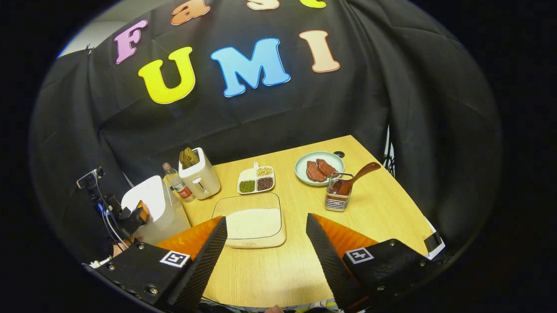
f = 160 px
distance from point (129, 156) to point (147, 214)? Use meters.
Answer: About 0.673 meters.
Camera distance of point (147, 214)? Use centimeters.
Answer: About 31.1 centimeters.
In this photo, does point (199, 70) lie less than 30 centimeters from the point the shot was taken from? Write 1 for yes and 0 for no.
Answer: 0
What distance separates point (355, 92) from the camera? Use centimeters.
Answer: About 78.4 centimeters.
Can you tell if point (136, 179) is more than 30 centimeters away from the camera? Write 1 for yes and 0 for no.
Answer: 1
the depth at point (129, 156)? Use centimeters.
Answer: About 66.0 centimeters.
